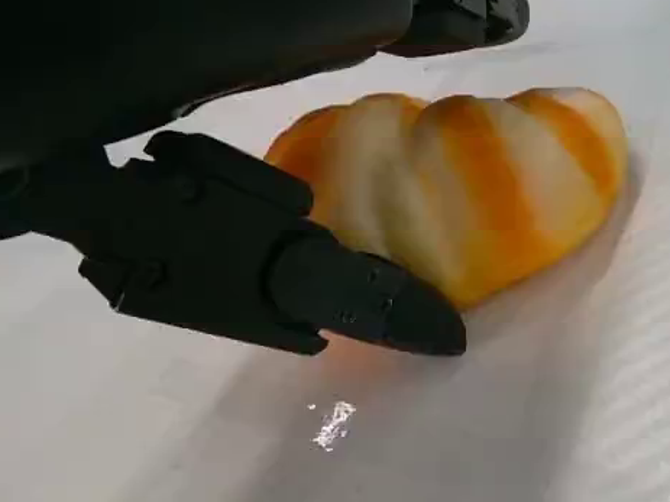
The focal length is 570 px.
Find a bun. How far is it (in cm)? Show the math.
Pixel: (472, 185)
Endpoints: (445, 98), (451, 302)
Span in pixels = sqrt((451 - 445)**2 + (302 - 98)**2) = 204 px
Physical span ~ 5.0 cm
Depth = focal length * physical span / span in pixels = 570 * 5.0 / 204 = 14.0 cm
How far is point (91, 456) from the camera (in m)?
0.15
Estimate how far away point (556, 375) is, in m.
0.12
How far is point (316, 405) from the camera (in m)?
0.14
